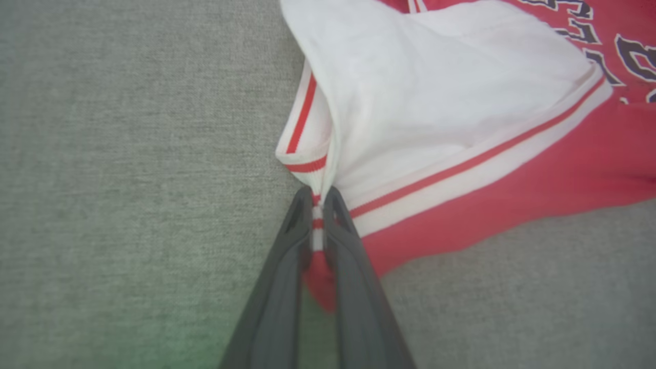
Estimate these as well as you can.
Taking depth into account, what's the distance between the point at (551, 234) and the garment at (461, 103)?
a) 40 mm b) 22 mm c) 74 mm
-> c
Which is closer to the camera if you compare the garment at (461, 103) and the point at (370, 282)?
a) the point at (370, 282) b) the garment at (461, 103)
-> a
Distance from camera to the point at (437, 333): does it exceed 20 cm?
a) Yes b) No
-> b
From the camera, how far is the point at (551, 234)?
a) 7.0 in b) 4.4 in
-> b
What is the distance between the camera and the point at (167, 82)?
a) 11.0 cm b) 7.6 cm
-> a
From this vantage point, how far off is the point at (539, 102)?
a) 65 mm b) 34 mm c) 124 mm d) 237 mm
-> c
